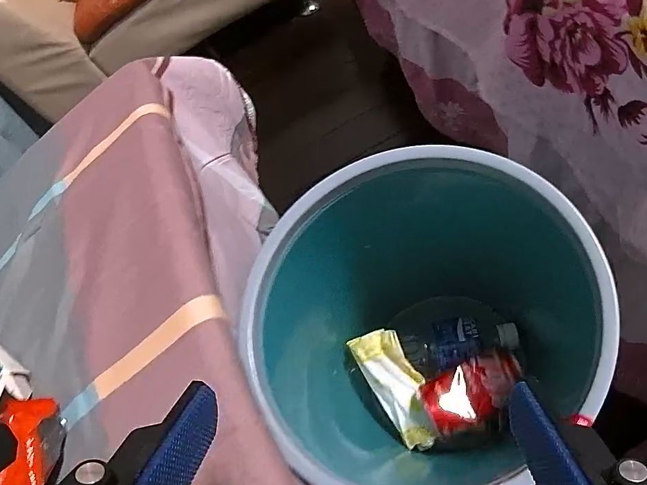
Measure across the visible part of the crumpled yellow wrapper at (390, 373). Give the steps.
True size ≈ 12.8 cm
Edge pixels: (366, 333), (433, 445)
Size in the image = √((433 − 366)² + (445 − 333)²) = 131 px
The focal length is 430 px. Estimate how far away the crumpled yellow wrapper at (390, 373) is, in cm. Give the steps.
Distance = focal length × true size / size in the image = 430 × 12.8 / 131 = 42.0 cm
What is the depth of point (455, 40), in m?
0.38
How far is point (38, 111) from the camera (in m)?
0.88
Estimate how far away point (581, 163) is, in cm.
30.4
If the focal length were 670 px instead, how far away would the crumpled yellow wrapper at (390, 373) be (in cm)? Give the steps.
Distance = focal length × true size / size in the image = 670 × 12.8 / 131 = 65.5 cm
